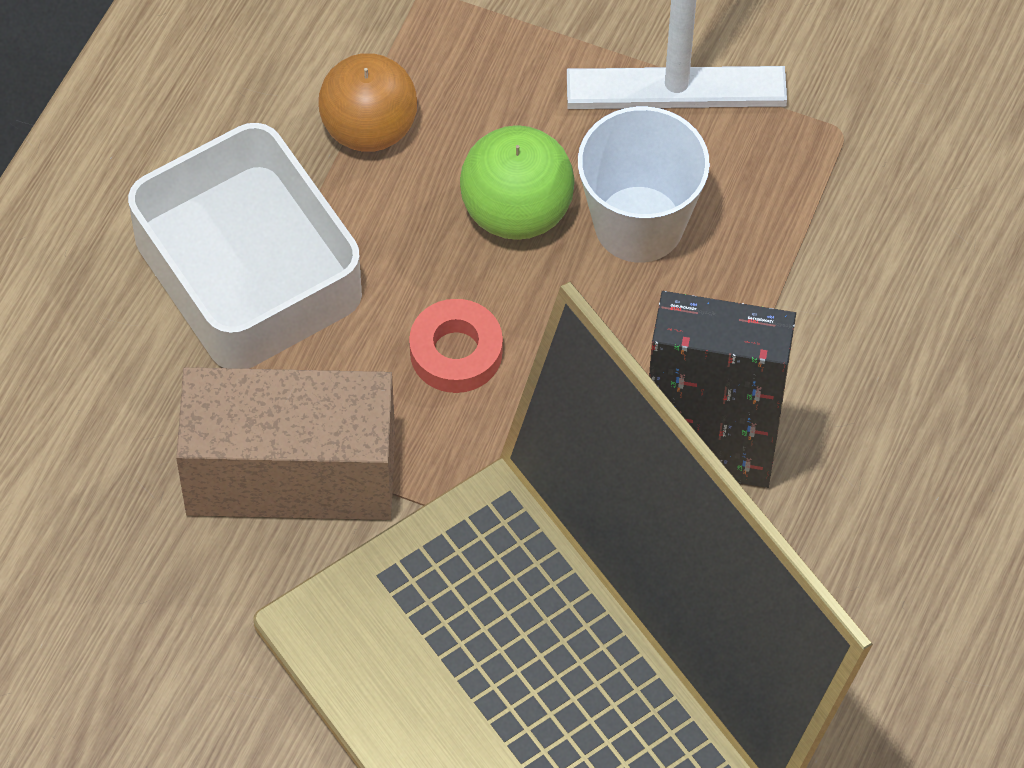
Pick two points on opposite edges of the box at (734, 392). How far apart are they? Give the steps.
True size ≈ 8.7 cm
Edge pixels: (651, 378), (782, 400)
Apparent size = √((782 - 651)² + (400 - 378)²) = 133 px
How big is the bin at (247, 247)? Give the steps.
True size ≈ 15.7 cm
Edge pixels: (185, 155), (308, 336)
Apparent size = √((308 - 185)² + (336 - 155)²) = 219 px
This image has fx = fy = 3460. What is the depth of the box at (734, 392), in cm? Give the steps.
Depth = focal length × true size / apparent size = 3460 × 8.7 / 133 = 226.3 cm
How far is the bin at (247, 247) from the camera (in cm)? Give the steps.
Depth = focal length × true size / apparent size = 3460 × 15.7 / 219 = 248.0 cm
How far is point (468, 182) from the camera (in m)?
2.437
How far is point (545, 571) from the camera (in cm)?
234.0
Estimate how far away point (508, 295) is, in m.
2.457
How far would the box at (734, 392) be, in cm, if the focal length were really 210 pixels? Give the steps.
Depth = focal length × true size / apparent size = 210 × 8.7 / 133 = 13.7 cm
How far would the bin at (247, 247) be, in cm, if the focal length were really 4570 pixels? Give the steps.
Depth = focal length × true size / apparent size = 4570 × 15.7 / 219 = 327.6 cm
